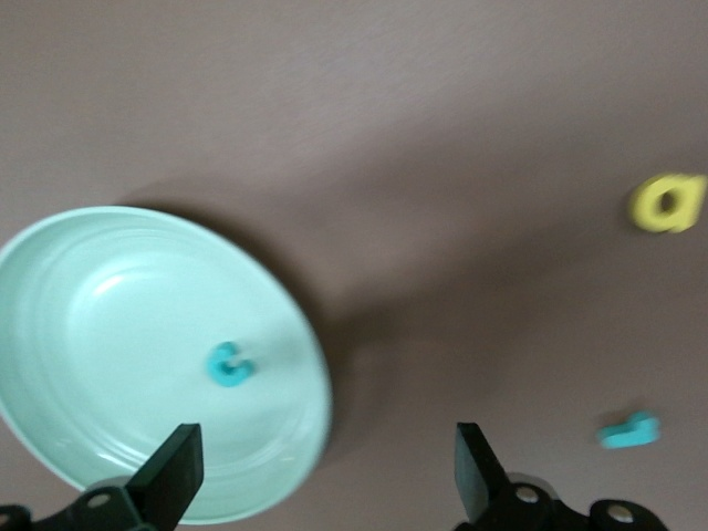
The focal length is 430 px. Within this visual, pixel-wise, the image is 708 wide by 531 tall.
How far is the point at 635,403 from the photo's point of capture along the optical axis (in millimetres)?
232

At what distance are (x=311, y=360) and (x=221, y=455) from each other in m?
0.105

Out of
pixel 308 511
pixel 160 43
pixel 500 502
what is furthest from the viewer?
pixel 308 511

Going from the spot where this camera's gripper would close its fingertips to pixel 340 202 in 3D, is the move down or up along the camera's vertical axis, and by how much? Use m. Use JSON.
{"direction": "up", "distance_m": 0.096}

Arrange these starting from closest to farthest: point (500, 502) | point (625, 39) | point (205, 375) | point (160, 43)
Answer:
point (500, 502) → point (625, 39) → point (160, 43) → point (205, 375)

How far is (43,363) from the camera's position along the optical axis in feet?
0.830

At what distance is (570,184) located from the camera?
201mm

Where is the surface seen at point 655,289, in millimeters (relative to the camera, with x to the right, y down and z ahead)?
(148, 9, 212)

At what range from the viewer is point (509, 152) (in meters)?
0.199

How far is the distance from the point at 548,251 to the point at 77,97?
0.247 metres

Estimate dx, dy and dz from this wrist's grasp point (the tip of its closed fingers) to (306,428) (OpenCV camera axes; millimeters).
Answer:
(-18, 26, 73)

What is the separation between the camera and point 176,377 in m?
0.252

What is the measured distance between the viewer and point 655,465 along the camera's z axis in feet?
0.794

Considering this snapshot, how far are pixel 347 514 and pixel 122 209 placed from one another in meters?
0.228

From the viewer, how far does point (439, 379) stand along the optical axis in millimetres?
240

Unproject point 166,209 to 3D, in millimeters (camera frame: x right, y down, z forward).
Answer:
(-101, -32, 226)

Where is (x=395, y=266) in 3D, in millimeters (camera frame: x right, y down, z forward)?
(20, -2, 222)

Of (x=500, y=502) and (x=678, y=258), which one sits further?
(x=678, y=258)

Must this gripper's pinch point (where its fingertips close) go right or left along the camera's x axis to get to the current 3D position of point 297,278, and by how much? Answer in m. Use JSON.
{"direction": "left", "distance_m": 0.022}

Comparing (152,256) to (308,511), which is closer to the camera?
(152,256)

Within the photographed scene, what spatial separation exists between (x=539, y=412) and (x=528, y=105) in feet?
0.535

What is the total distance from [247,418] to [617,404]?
0.689ft

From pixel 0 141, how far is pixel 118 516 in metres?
0.222

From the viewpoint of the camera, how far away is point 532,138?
0.197 m

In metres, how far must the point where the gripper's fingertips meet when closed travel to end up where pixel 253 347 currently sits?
0.089

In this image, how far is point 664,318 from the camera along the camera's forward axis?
0.708ft

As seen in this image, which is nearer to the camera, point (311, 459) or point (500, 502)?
point (500, 502)
